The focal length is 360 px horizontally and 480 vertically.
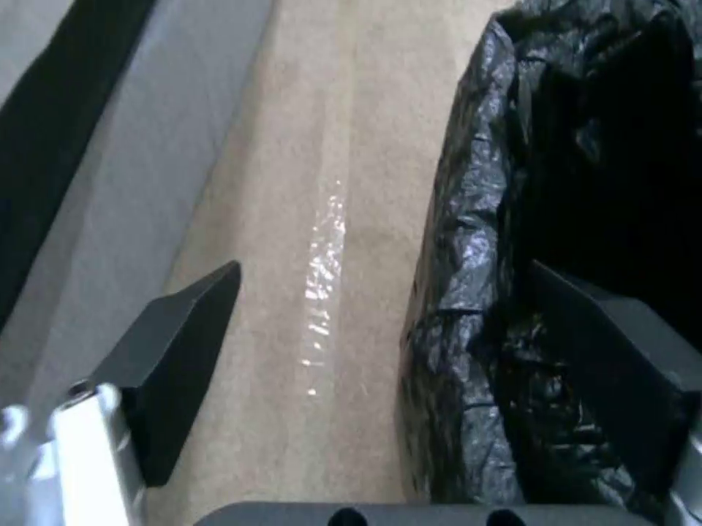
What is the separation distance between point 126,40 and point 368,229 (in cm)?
28.8

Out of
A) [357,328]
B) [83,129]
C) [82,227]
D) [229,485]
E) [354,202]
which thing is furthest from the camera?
[354,202]

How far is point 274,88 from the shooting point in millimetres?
593

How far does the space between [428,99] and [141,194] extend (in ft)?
1.324

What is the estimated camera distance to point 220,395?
38.5 centimetres

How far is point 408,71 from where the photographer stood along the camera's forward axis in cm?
58.2

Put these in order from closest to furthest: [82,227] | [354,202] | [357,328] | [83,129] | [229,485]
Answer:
[83,129] < [82,227] < [229,485] < [357,328] < [354,202]

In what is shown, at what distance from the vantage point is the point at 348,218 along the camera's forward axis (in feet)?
1.546

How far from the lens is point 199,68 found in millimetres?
452

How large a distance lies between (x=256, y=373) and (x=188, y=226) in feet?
0.636

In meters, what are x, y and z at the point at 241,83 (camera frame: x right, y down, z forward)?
(-0.182, -0.223, 0.582)

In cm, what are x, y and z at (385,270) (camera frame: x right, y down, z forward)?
(3.9, 0.4, 43.6)

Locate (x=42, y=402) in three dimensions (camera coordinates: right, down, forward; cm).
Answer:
(-24.9, 8.2, 28.5)

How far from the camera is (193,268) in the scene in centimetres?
45.7

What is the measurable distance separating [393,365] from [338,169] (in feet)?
0.754

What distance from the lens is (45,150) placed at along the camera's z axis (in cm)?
23.7

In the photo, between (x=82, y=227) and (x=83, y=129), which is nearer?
(x=83, y=129)

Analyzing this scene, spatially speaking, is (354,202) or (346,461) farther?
(354,202)

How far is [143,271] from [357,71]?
39.8cm

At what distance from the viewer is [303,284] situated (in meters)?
0.437

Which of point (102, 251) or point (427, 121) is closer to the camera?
point (102, 251)

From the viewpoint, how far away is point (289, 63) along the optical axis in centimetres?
61.6

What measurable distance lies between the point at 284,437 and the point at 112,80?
0.952ft
